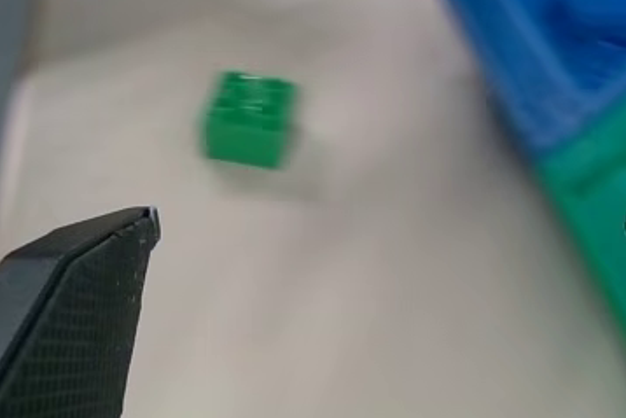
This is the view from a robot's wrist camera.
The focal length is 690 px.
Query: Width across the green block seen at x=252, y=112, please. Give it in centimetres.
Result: 3.2 cm
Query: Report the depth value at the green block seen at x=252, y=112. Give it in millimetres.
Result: 254 mm
